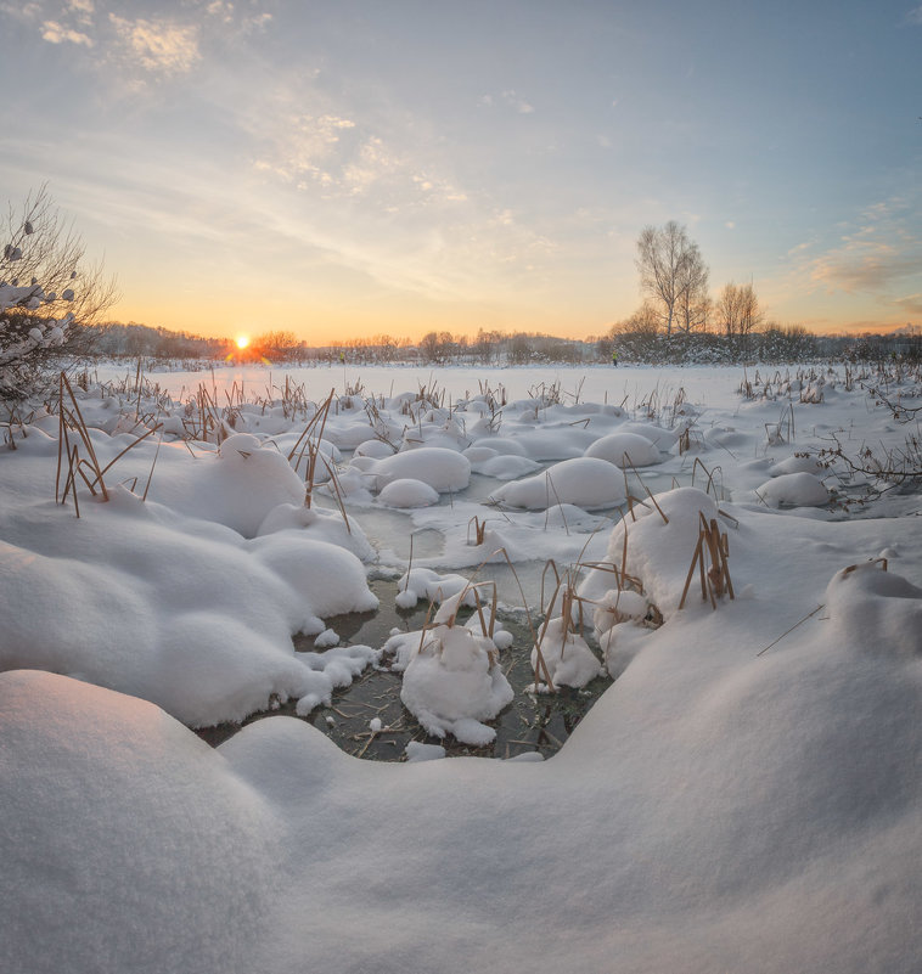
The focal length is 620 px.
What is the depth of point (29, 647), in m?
2.016
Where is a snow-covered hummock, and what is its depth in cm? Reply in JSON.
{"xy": [229, 483], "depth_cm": 374.7}
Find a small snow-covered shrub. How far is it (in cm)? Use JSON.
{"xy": [456, 685], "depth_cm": 225.5}
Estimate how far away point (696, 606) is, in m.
2.334
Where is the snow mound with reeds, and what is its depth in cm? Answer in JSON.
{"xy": [656, 546], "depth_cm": 265.7}
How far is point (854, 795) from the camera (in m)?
1.414
